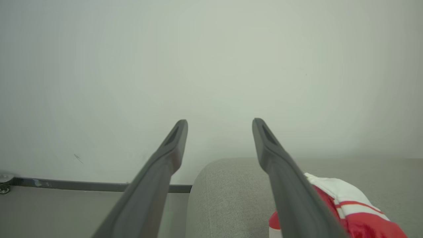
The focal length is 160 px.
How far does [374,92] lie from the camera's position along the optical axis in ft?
2.078

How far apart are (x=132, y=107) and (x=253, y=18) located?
51.9 cm

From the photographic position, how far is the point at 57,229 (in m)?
0.594

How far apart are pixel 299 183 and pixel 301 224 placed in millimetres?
16

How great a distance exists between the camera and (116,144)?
69.0 centimetres

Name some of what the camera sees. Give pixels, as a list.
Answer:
- clothing (350, 211)

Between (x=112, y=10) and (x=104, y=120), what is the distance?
379mm

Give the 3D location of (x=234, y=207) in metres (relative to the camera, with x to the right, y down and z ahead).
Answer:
(0.045, 0.161, 0.345)

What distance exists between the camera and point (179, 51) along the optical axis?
1.781 feet

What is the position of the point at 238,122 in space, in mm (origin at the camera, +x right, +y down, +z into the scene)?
(109, -37, 674)

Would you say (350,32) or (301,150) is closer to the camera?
(350,32)

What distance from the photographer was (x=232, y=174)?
439mm

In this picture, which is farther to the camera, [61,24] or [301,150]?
[301,150]

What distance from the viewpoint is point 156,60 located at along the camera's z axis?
1.816ft

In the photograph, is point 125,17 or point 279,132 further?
point 279,132

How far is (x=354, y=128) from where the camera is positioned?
70.7cm

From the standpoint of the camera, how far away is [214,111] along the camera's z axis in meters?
0.649

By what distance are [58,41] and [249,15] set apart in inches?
24.53
